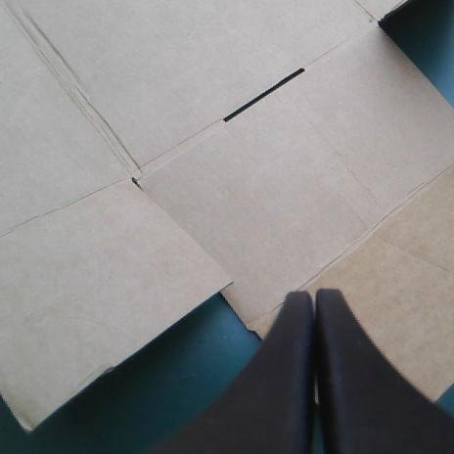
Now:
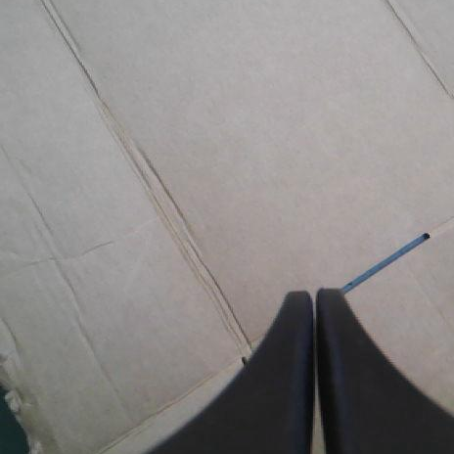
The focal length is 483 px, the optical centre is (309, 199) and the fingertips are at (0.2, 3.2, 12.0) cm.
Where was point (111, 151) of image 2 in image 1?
out of view
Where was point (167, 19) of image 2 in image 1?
out of view
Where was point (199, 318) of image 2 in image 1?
[87, 148]
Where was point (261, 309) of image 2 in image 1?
[149, 138]
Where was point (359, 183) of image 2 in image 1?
[237, 32]
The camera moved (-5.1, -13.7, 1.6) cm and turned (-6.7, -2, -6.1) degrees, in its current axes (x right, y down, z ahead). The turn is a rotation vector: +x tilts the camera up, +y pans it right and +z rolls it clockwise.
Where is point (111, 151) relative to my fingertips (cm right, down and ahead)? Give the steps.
Same point in image 1: out of view, so can't triangulate
Depth by eye: about 27.3 cm
Right of the camera = (x - centre x) * depth / focal length = (111 - 309) * 27.3 / 483 = -11.2 cm
Down from the camera = (y - centre y) * depth / focal length = (151 - 199) * 27.3 / 483 = -2.7 cm
Offset = (right, down, depth) - fingertips = (-11.2, -2.7, 27.3) - (0.2, 3.2, 12.0) = (-11.4, -5.9, 15.3) cm
Would closing now pinch that exact spot? no
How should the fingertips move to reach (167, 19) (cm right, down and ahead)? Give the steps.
Same point in image 1: out of view, so can't triangulate
Depth by eye: about 29.3 cm
Right of the camera: about -8.5 cm
Down from the camera: about -10.8 cm
Offset = (right, down, depth) - fingertips = (-8.5, -10.8, 29.3) - (0.2, 3.2, 12.0) = (-8.7, -14.0, 17.3) cm
Would closing now pinch that exact spot? no
